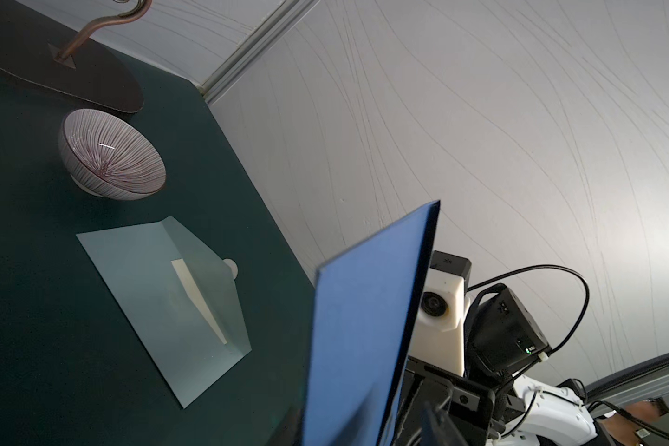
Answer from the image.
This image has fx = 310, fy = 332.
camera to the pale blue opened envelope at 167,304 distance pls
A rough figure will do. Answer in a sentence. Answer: That's 39 centimetres.
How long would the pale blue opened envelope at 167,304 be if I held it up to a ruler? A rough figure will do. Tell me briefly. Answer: Looks like 22 centimetres.
